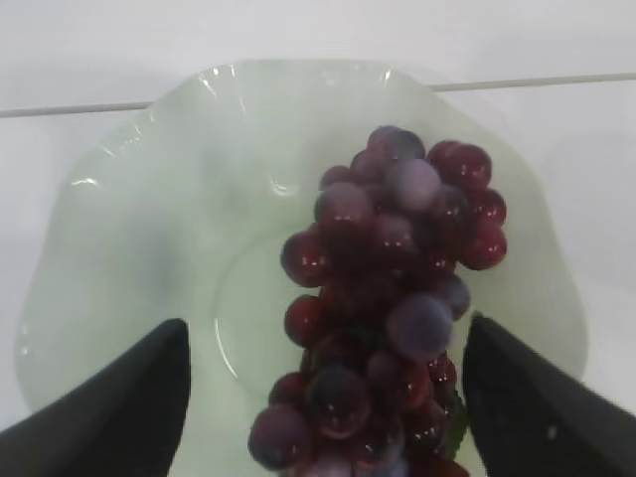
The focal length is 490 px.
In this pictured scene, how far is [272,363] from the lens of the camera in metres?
0.224

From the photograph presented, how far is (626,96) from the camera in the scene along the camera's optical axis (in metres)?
0.282

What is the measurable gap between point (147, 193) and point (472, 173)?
0.470ft

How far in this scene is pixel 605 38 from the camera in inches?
11.47

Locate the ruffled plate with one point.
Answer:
(150, 220)

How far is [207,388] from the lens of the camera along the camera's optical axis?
0.724 feet

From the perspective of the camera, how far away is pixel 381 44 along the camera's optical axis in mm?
288

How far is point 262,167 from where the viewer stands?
24.5 cm

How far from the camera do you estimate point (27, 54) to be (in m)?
0.279

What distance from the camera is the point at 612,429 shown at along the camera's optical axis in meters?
0.073

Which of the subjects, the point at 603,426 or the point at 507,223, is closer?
the point at 603,426

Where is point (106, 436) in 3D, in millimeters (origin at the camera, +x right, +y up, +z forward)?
(-33, -33, 77)

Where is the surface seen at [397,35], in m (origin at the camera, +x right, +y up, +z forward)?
(0.047, 0.110, 0.290)

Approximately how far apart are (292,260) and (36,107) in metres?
0.201

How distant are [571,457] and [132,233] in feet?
0.634

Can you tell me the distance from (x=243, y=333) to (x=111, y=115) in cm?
14.2

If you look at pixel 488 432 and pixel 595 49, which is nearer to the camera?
pixel 488 432

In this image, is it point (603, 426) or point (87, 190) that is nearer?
point (603, 426)
